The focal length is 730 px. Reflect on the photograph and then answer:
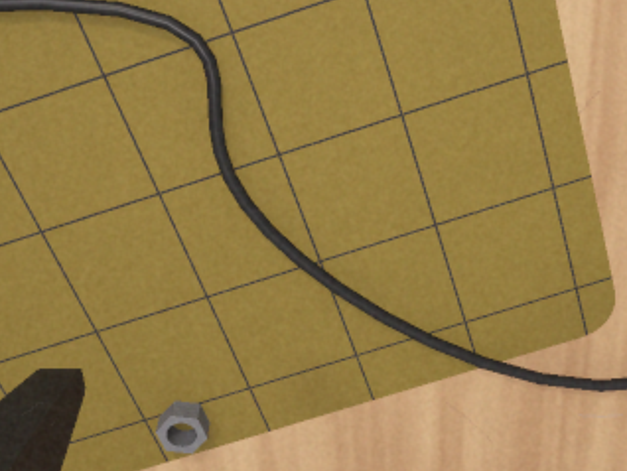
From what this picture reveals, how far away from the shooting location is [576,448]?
23.3cm

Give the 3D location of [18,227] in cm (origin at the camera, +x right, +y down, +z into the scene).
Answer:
(-7.6, -0.2, 19.4)

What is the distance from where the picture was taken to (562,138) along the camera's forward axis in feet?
0.609

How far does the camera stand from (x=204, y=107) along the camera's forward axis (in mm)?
180

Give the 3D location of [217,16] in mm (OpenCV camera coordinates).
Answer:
(-23, -52, 170)

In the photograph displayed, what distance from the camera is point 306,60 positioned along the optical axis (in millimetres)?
175

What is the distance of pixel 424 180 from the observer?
190 millimetres

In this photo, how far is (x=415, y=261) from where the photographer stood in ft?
0.660

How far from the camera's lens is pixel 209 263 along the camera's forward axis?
200 millimetres

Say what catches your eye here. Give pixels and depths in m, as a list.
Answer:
- nut (182, 436): 0.223 m

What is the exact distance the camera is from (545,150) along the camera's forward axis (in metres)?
0.187
